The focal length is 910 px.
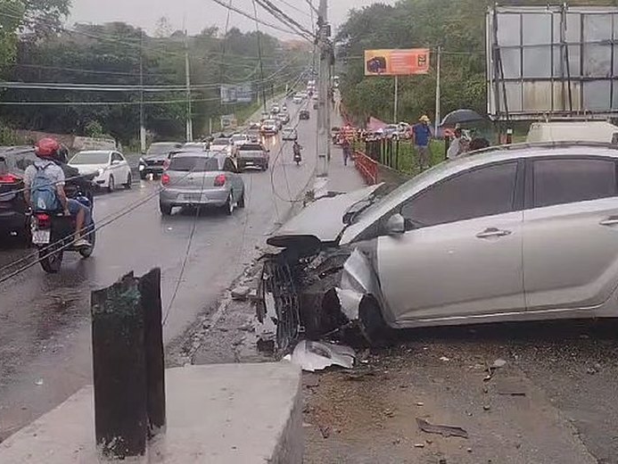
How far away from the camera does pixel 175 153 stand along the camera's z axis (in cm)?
2053

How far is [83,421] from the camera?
354 centimetres

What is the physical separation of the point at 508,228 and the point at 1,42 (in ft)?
114

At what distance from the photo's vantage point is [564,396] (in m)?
5.65

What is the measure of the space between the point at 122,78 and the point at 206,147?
24.7 m

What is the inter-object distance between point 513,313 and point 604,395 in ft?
3.98

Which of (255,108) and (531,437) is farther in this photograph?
(255,108)

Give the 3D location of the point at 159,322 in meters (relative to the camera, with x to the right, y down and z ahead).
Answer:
(-0.54, 0.33, 3.28)

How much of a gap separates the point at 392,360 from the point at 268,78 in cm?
660

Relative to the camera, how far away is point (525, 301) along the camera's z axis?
6.72 m

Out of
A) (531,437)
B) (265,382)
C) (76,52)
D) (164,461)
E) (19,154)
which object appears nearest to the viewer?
(164,461)

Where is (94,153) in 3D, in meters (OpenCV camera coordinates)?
(-6.81, -2.47, 28.85)

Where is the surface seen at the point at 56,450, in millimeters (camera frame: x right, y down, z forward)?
(-885, 764, 3190)

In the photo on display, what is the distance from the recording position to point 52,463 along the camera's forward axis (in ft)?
10.1

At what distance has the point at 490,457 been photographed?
15.3ft

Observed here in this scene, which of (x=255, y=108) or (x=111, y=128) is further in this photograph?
(x=111, y=128)

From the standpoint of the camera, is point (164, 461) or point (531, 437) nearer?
point (164, 461)

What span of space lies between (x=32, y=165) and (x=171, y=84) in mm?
20152

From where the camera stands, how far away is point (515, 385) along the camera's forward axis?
19.4 feet

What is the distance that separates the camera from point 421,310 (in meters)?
6.75

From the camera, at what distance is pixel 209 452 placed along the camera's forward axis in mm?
3128

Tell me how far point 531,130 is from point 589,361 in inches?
456

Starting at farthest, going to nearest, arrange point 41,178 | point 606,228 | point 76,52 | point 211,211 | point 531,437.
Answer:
point 76,52, point 211,211, point 41,178, point 606,228, point 531,437
